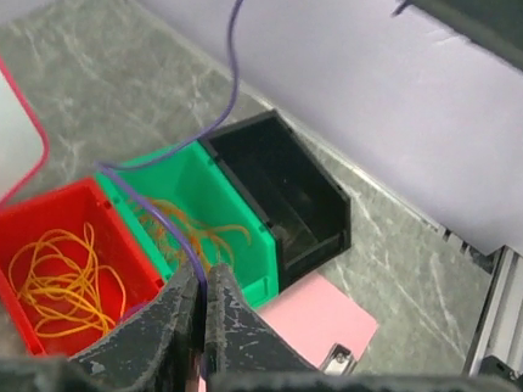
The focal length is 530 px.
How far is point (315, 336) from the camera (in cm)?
56.3
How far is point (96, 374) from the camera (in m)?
0.071
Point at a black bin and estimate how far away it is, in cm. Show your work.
Pixel: (296, 197)
Opposite edges: (246, 119), (324, 261)
Apparent size = √((324 - 246)² + (261 - 119)²) = 162 px
Physical size ≈ 18.1 cm
Depth = focal length × physical size / apparent size = 530 × 18.1 / 162 = 59.2 cm
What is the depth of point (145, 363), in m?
0.077
